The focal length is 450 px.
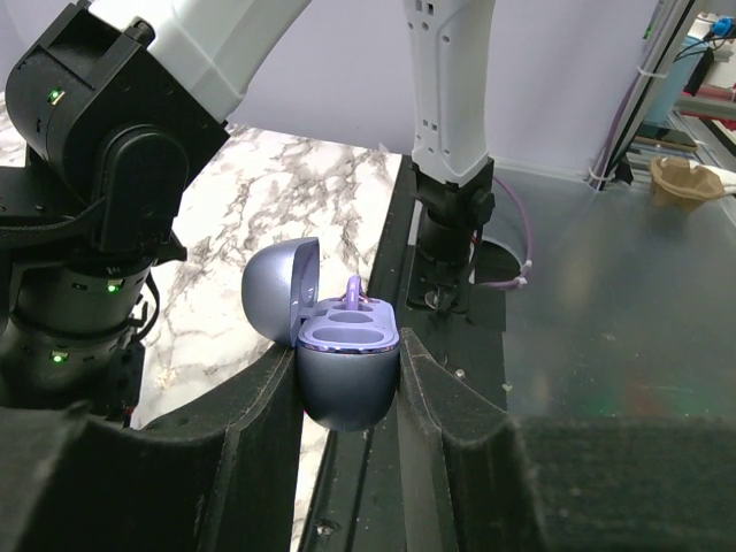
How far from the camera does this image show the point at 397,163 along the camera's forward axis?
737 mm

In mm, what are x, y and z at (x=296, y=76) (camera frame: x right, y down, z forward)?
(-125, -342, 747)

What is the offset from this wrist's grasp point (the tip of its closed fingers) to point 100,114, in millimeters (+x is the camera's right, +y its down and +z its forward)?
(-98, -83, 22)

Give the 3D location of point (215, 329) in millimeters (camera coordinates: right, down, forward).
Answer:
(-159, 49, 458)

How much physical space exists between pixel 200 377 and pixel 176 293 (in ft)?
0.380

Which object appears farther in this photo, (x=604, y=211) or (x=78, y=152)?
(x=604, y=211)

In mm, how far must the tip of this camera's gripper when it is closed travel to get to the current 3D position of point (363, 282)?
382

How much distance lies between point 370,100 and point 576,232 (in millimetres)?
393

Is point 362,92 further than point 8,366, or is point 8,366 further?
point 362,92

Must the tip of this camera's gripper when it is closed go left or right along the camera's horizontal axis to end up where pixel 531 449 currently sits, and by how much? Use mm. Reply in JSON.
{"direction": "right", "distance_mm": 18}

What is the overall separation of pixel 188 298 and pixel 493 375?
0.331 metres

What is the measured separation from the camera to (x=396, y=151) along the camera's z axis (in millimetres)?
812

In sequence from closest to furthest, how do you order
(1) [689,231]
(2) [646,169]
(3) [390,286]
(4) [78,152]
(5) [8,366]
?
(4) [78,152] < (5) [8,366] < (3) [390,286] < (1) [689,231] < (2) [646,169]

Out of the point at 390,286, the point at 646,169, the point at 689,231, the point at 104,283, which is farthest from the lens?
the point at 646,169

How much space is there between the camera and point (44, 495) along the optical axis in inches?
1.20

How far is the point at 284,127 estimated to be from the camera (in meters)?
0.810

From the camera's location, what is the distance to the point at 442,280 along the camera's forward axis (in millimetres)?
530

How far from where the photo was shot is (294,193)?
2.117ft

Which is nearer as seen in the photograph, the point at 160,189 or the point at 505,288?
the point at 160,189

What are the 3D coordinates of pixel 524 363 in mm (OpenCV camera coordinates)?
(160, 86, 467)

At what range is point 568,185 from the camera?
0.742 m

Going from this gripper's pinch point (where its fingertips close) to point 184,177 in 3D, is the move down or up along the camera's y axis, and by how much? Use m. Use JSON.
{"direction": "up", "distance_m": 0.065}

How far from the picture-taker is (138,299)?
269 mm

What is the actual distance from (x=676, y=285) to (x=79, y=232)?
2.162 ft

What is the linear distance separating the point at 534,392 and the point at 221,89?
38.5cm

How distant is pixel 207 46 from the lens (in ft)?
0.626

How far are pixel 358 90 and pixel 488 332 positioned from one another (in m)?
0.475
